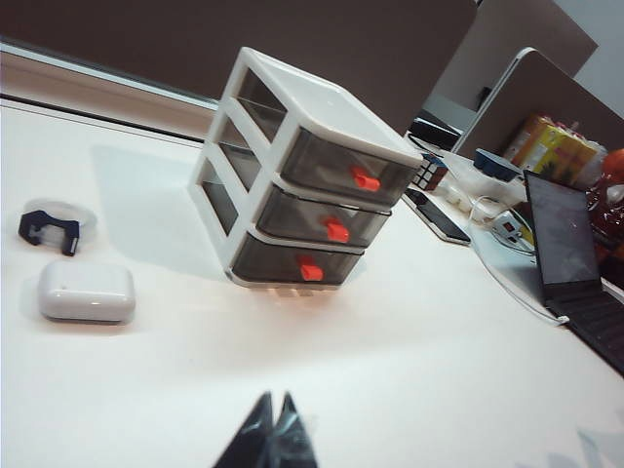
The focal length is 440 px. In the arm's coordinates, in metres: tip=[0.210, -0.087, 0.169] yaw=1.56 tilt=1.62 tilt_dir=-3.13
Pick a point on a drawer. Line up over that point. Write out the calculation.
Drawer: at (303, 180)
Going straight down, the gripper lands: below the image
Error right in the image ≈ 0.010 m
Error up in the image ≈ 0.258 m
Image right, in the arm's axes = (cos(yaw), sin(yaw)) = (cos(1.56), sin(1.56)) = (0.011, 1.000)
Image up, in the arm's axes = (-sin(yaw), cos(yaw)) = (-1.000, 0.011)
Move = error right · image right + error up · image up = 0.010 · (0.011, 1.000) + 0.258 · (-1.000, 0.011) = (-0.258, 0.013) m
Goal = tip + move = (0.210, -0.087) + (-0.258, 0.013) = (-0.048, -0.074) m
Length of the move = √((-0.258)² + 0.013²) = 0.258 m
Lined up before moving (within 0.02 m)? 0.258 ≥ 0.02, so no
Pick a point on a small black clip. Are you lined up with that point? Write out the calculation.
Small black clip: at (47, 227)
Going straight down, the gripper lands: below the image
Error right in the image ≈ -0.147 m
Error up in the image ≈ 0.221 m
Image right, in the arm's axes = (cos(yaw), sin(yaw)) = (cos(1.56), sin(1.56)) = (0.011, 1.000)
Image up, in the arm's axes = (-sin(yaw), cos(yaw)) = (-1.000, 0.011)
Move = error right · image right + error up · image up = -0.147 · (0.011, 1.000) + 0.221 · (-1.000, 0.011) = (-0.223, -0.145) m
Goal = tip + move = (0.210, -0.087) + (-0.223, -0.145) = (-0.013, -0.232) m
Length of the move = √((-0.223)² + (-0.145)²) = 0.266 m
Lined up (within 0.02 m)? 0.266 ≥ 0.02, so no
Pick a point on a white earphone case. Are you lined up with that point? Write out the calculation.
White earphone case: at (86, 292)
Going straight down, the gripper lands: below the image
Error right in the image ≈ -0.094 m
Error up in the image ≈ 0.167 m
Image right, in the arm's axes = (cos(yaw), sin(yaw)) = (cos(1.56), sin(1.56)) = (0.011, 1.000)
Image up, in the arm's axes = (-sin(yaw), cos(yaw)) = (-1.000, 0.011)
Move = error right · image right + error up · image up = -0.094 · (0.011, 1.000) + 0.167 · (-1.000, 0.011) = (-0.168, -0.092) m
Goal = tip + move = (0.210, -0.087) + (-0.168, -0.092) = (0.042, -0.179) m
Length of the move = √((-0.168)² + (-0.092)²) = 0.192 m
Lined up (within 0.02 m)? 0.192 ≥ 0.02, so no
